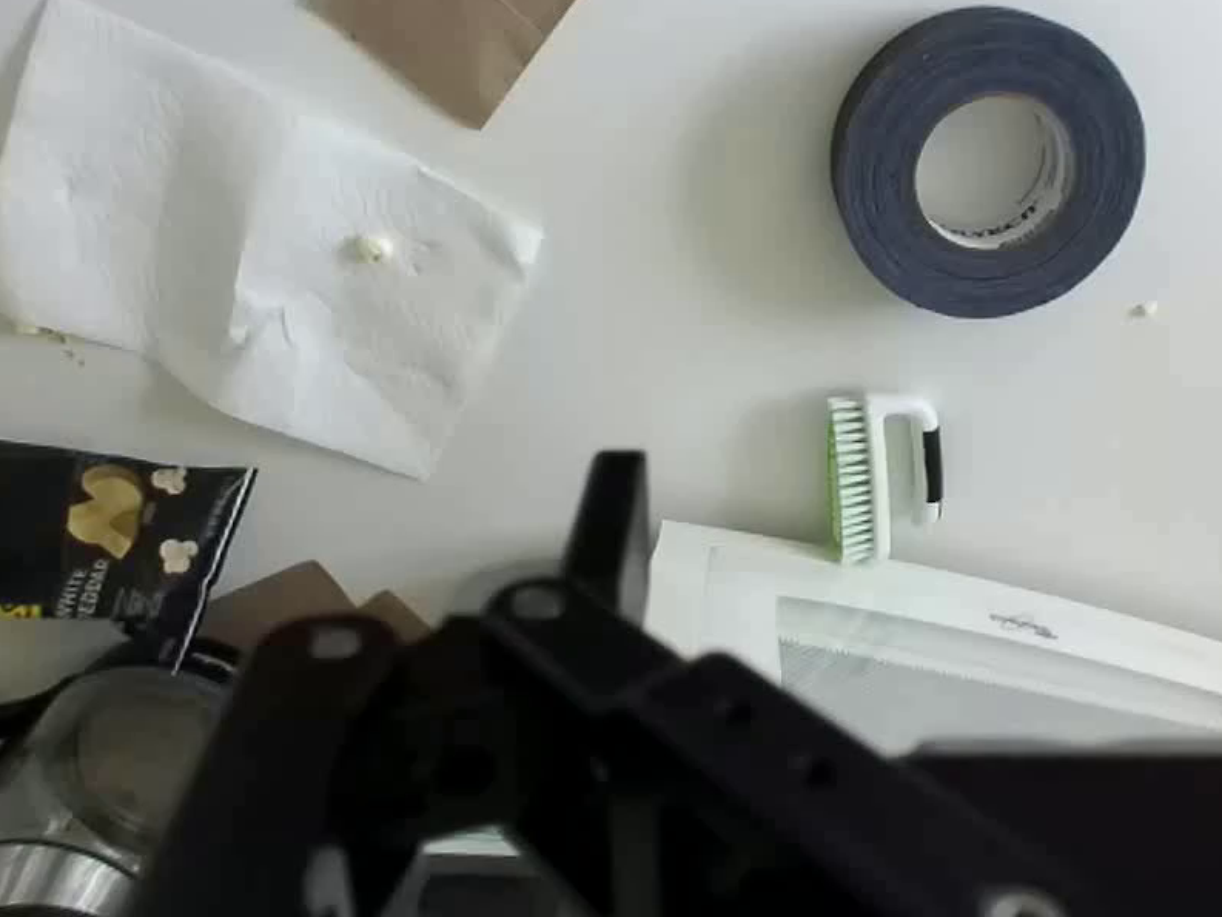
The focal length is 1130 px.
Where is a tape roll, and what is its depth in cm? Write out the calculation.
Pixel: (982, 51)
Opposite edges: (832, 162), (1144, 162)
Span in pixels = 1144 − 832 = 312 px
Actual span ≈ 15.8 cm
Distance from the camera = focal length × actual span ÷ span in pixels = 1130 × 15.8 ÷ 312 = 57.2 cm
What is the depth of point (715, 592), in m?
0.621
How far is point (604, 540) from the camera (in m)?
0.131
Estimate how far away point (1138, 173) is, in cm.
57.9
